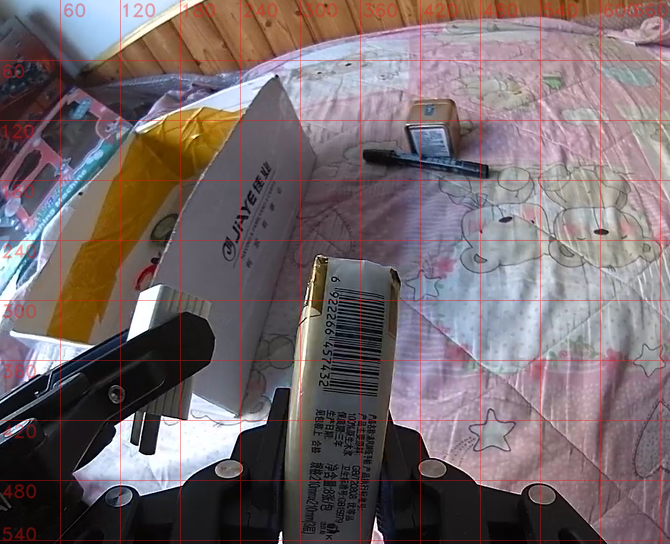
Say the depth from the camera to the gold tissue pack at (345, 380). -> 0.082 m
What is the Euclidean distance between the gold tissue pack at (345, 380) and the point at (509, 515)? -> 0.051 m
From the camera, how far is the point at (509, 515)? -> 0.061 m
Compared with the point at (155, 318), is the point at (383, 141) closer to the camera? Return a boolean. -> false
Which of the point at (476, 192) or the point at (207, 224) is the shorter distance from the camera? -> the point at (207, 224)
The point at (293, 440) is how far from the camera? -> 0.077 m
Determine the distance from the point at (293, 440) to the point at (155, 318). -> 0.061 m
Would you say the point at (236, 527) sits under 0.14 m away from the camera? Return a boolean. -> true
